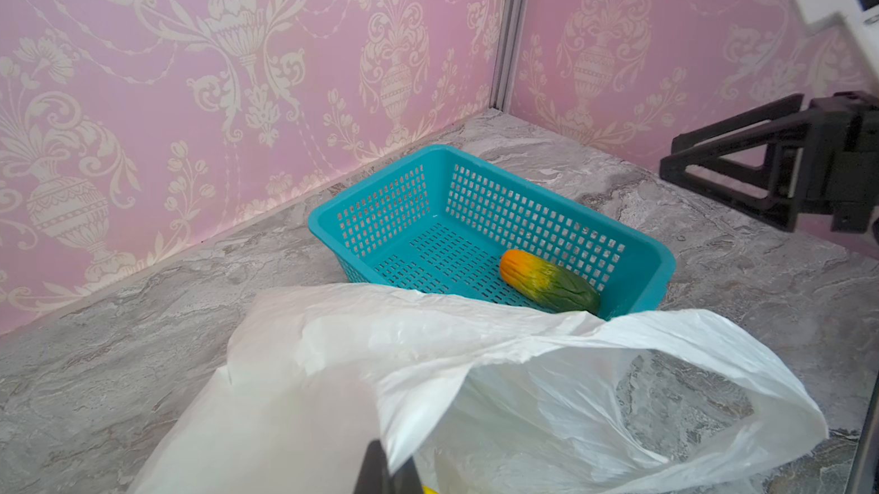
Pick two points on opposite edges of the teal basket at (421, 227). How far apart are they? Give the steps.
Actual size ≈ 40.0 cm
Edge pixels: (326, 202), (671, 253)
Apparent size = √((671 - 326)² + (253 - 202)²) = 349 px
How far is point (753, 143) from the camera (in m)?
0.237
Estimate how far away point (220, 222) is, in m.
0.637
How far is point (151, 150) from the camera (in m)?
0.523
